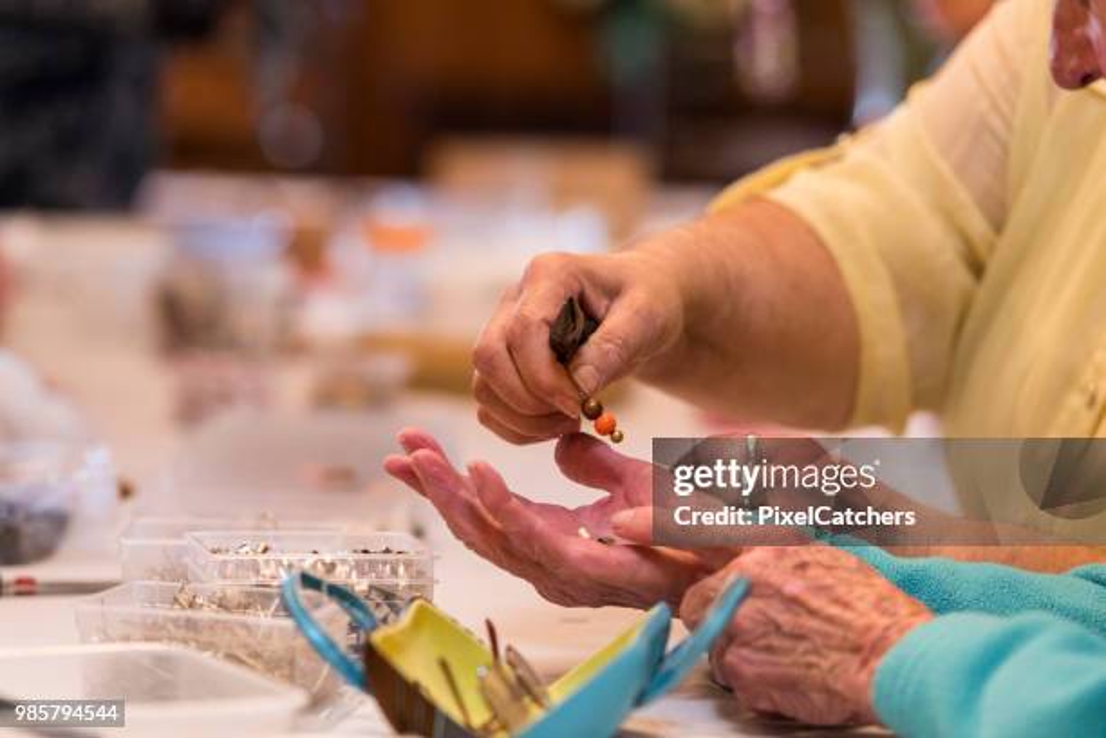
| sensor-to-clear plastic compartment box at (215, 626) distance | 1.44 metres |
